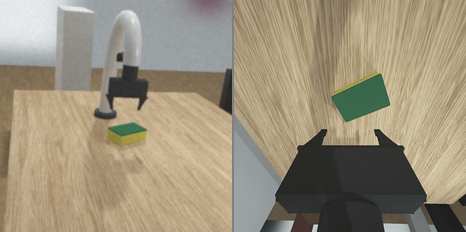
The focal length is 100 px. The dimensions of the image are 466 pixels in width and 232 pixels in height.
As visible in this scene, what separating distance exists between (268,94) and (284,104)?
0.143ft

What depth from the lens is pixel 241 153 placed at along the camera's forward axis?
43.0 cm

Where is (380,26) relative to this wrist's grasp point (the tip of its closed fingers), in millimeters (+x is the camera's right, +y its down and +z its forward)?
(57, -191, 16)

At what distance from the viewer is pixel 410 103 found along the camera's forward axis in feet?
0.853

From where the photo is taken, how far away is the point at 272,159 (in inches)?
15.74

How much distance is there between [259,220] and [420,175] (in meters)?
0.825

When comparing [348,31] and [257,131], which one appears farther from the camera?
[257,131]

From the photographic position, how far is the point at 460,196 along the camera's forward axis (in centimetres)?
51.8

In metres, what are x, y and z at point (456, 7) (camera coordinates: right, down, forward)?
(0.183, -0.186, 0.169)

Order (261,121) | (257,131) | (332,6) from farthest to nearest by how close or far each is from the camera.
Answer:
(257,131) → (261,121) → (332,6)

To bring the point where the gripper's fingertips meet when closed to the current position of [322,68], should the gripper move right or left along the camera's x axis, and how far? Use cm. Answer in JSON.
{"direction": "left", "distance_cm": 6.4}

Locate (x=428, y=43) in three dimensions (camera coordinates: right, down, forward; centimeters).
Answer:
(15.6, -14.3, 19.5)

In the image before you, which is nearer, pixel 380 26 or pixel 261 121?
pixel 380 26

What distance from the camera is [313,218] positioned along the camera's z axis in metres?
1.401

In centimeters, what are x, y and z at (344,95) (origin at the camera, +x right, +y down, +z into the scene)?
(-1.1, -4.3, 21.3)

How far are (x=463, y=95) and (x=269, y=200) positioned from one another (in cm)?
97.6

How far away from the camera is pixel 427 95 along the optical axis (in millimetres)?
249

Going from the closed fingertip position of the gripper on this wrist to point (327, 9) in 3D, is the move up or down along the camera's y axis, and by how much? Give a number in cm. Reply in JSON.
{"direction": "up", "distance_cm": 21.2}

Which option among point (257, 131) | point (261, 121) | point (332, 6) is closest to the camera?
point (332, 6)

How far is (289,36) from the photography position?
19.6 centimetres

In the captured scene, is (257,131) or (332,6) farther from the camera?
(257,131)

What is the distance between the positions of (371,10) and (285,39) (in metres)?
0.173

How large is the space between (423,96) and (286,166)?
1.840ft

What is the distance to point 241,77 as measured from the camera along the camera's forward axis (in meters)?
0.238

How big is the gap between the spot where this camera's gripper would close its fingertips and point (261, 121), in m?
0.307

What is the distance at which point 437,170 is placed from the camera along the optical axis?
1.342ft

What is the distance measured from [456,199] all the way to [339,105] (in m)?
0.837
